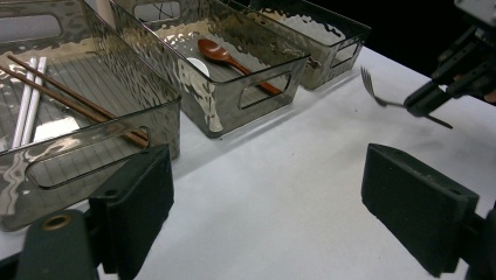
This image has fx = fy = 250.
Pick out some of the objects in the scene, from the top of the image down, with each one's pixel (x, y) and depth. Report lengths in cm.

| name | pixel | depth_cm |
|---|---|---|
| gray transparent plastic bin | [333, 41] | 48.8 |
| brown wooden spoon | [212, 50] | 40.5 |
| white chopstick | [41, 65] | 32.8 |
| white chopstick | [27, 89] | 29.2 |
| gray transparent plastic bin | [219, 100] | 25.6 |
| brown wooden chopstick | [104, 112] | 28.2 |
| brown wooden chopstick | [136, 139] | 26.3 |
| gray transparent plastic bin | [70, 155] | 24.5 |

